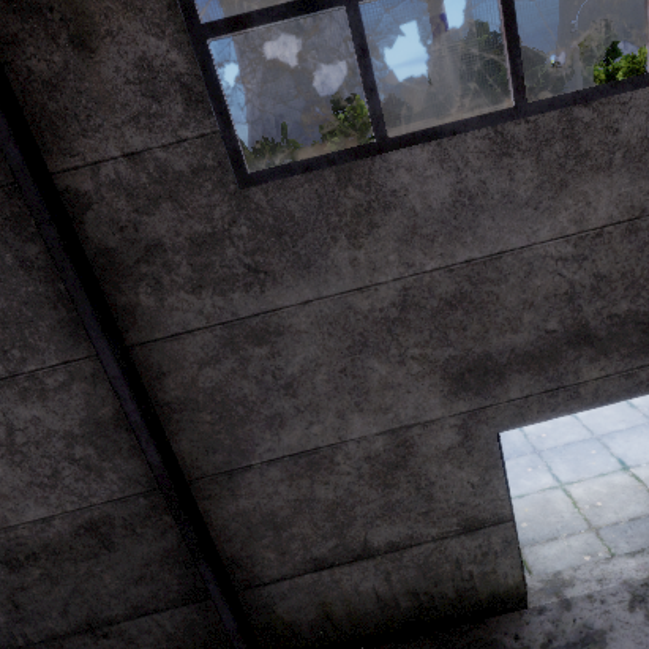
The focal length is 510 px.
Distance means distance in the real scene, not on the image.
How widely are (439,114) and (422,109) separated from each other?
183cm

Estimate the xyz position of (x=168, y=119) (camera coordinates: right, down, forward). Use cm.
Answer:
(-108, -145, 395)

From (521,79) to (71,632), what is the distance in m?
6.51

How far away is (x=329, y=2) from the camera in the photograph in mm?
3756

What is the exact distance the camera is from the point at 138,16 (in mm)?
3794

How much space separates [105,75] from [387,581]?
498 cm

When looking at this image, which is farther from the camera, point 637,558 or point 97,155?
point 637,558

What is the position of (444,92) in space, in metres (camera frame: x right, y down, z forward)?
(5.96, -11.12, 24.78)

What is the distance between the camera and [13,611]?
16.9ft

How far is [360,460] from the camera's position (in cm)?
461

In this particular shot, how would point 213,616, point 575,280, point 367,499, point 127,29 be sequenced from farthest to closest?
point 213,616, point 367,499, point 575,280, point 127,29

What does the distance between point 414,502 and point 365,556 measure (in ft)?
2.54

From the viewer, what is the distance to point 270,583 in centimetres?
500

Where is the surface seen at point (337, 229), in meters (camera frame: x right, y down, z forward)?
(0.13, -0.73, 4.09)

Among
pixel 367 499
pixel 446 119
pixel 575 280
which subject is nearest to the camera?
pixel 575 280

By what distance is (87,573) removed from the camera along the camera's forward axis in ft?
16.5

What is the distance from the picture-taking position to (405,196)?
400cm

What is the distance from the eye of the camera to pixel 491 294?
164 inches

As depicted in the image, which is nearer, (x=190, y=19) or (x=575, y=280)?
(x=190, y=19)

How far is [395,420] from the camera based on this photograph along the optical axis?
4493mm

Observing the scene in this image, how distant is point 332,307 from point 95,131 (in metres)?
2.10

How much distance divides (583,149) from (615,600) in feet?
14.7
